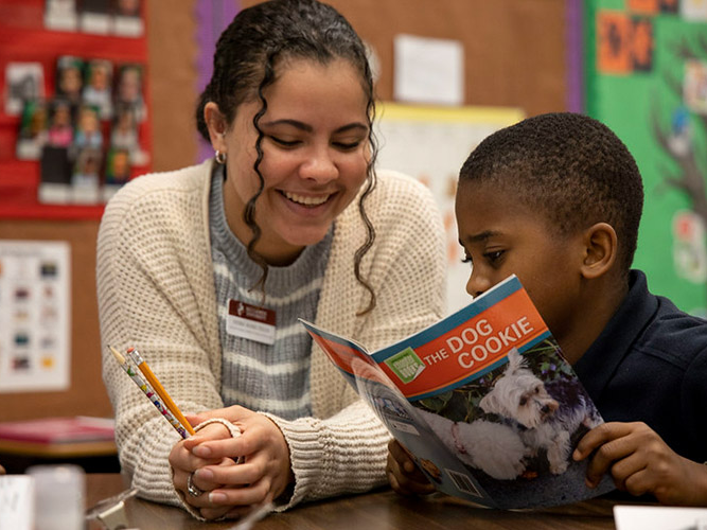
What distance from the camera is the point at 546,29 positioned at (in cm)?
286

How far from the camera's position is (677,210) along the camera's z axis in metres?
3.02

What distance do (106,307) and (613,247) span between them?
27.6 inches

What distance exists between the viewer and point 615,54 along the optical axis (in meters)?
2.91

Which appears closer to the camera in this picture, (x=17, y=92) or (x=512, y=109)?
(x=17, y=92)

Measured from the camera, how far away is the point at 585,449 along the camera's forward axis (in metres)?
0.84

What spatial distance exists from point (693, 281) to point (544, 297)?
2.22 m

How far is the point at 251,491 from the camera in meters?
0.94

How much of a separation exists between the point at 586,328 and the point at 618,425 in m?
0.22

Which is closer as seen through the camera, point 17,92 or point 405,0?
point 17,92

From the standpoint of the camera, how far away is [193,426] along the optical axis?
100cm

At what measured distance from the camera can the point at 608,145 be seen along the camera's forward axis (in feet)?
3.57

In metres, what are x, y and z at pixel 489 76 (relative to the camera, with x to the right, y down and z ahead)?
(0.42, -0.58, 2.79)

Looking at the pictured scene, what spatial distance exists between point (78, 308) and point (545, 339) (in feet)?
5.69

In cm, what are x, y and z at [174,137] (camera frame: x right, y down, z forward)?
(-47, -34, 239)

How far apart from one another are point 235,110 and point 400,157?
55.3 inches

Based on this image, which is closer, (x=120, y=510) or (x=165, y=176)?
(x=120, y=510)

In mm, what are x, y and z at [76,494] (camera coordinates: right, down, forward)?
(-305, 253, 1000)

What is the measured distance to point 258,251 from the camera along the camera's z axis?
140 centimetres

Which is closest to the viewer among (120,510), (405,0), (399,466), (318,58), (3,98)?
(120,510)

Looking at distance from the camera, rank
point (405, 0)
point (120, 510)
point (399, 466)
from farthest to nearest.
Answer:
point (405, 0) > point (399, 466) > point (120, 510)

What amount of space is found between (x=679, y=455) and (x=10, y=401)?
171cm

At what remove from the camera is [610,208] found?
41.9 inches
